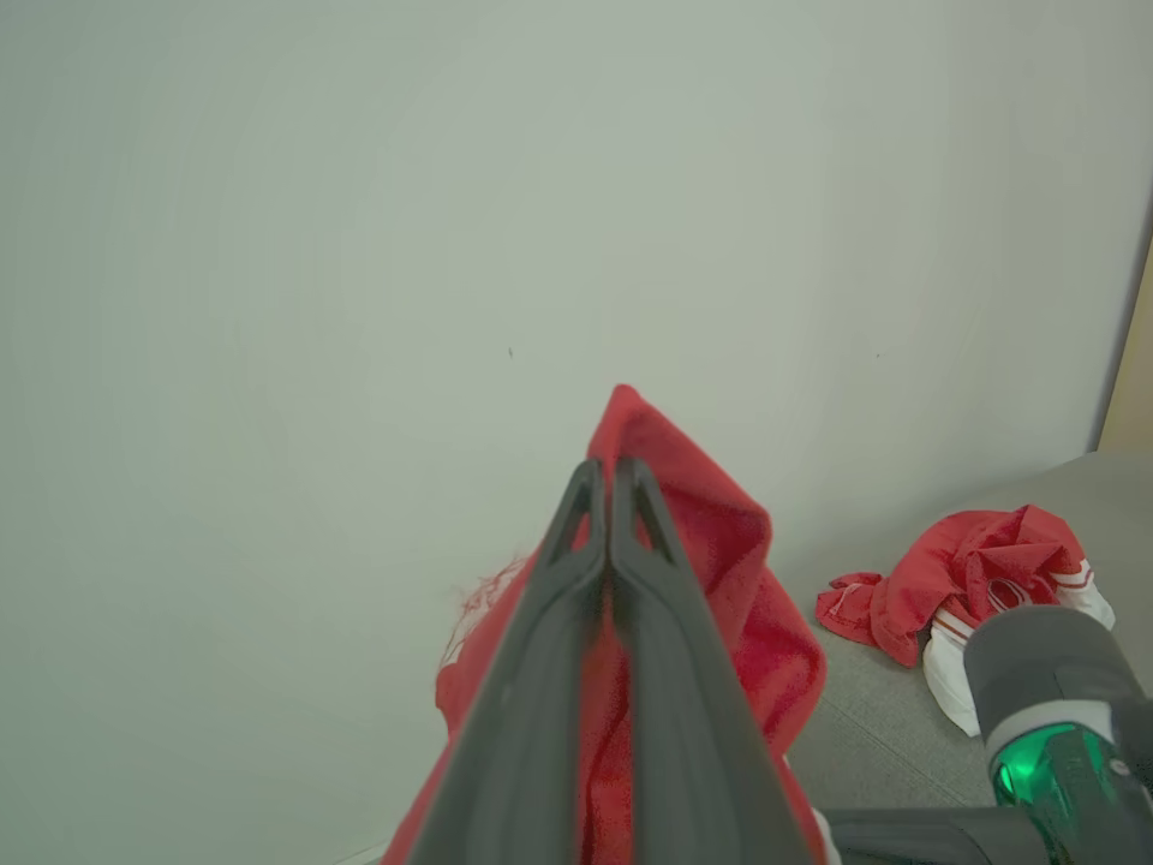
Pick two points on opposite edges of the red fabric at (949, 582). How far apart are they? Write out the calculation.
True span ≈ 22.3 cm
Edges: (836, 632), (1069, 530)
Span in pixels = √((1069 - 836)² + (632 - 530)²) = 254 px
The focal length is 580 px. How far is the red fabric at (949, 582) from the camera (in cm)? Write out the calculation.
Distance from the camera = focal length × true span / span in pixels = 580 × 22.3 / 254 = 50.9 cm
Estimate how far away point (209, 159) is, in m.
0.394
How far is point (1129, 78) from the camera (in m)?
0.955
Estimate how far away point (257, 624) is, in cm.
49.8
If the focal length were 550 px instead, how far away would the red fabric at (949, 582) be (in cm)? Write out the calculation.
Distance from the camera = focal length × true span / span in pixels = 550 × 22.3 / 254 = 48.3 cm
